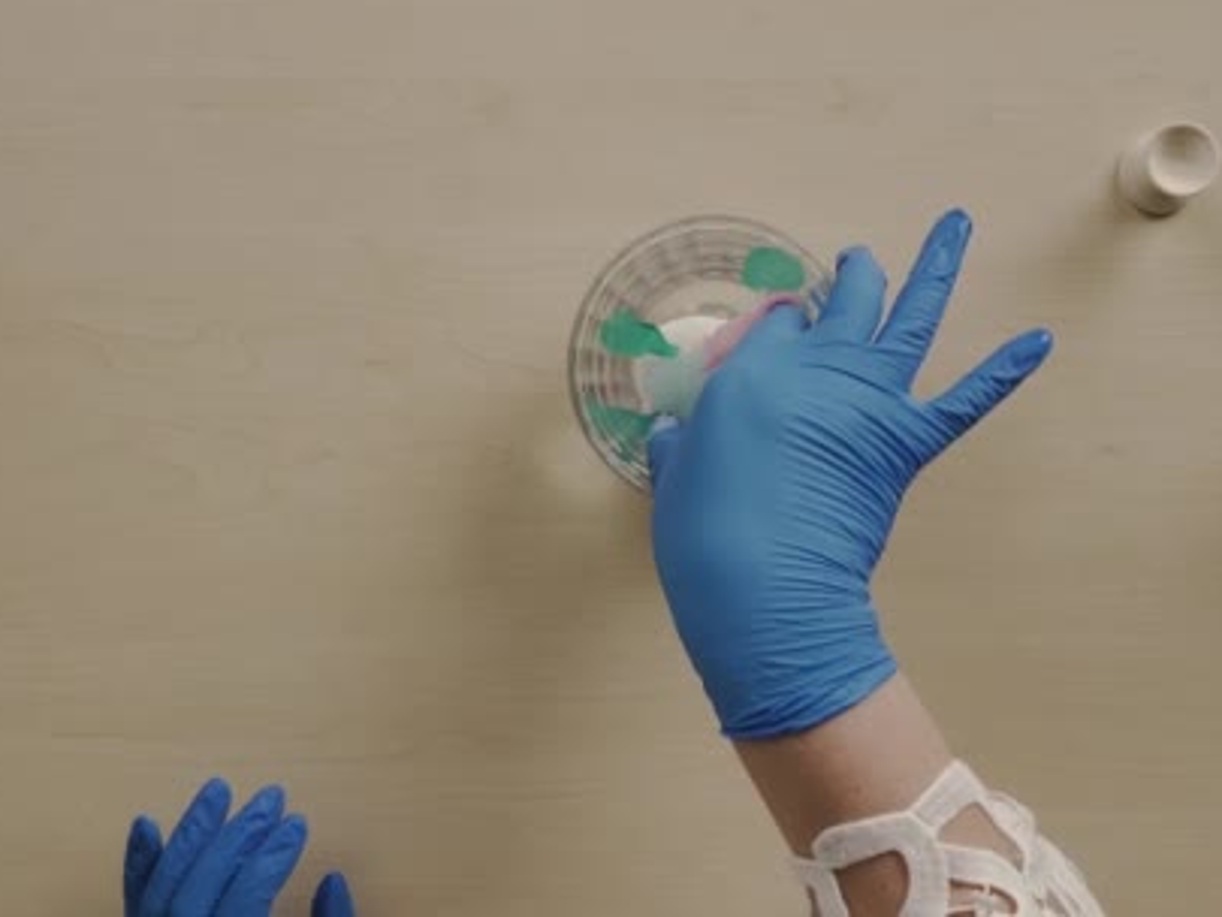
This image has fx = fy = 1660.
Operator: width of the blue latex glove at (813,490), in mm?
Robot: About 80 millimetres.
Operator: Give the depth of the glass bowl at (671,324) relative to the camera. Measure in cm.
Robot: Maybe 59.0 centimetres.
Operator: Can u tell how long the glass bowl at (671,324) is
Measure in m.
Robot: My estimate is 0.098 metres.
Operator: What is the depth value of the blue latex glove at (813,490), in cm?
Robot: 54.2 centimetres from the camera.
